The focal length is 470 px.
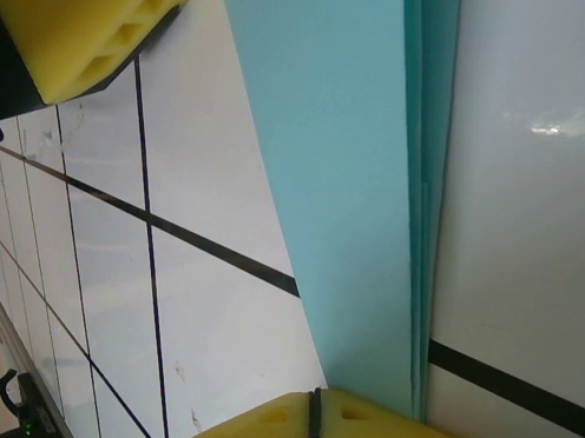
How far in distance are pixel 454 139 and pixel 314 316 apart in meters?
0.045

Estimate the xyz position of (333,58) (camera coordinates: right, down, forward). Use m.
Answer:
(0.007, -0.026, 0.078)

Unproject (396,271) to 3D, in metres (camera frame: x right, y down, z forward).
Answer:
(0.017, 0.009, 0.075)

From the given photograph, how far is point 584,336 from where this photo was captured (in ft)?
0.181

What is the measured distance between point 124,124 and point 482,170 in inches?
5.18

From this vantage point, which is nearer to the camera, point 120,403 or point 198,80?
point 198,80

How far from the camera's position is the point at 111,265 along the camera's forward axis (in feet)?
0.650

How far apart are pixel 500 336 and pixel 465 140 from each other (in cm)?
2.8

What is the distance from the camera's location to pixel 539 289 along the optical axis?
0.059 metres

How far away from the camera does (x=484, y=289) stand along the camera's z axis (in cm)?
6.5

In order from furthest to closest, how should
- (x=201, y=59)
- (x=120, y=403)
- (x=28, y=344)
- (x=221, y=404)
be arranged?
(x=28, y=344) > (x=120, y=403) > (x=221, y=404) > (x=201, y=59)

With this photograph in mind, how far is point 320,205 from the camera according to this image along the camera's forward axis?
87 mm

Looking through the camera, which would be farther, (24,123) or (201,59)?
(24,123)

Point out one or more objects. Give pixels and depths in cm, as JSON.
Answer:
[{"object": "paper", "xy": [342, 171], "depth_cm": 8.1}]

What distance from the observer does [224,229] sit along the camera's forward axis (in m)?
0.119

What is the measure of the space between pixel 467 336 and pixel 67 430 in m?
0.379

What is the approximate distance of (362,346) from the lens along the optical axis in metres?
0.084

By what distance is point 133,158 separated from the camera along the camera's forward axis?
159 millimetres
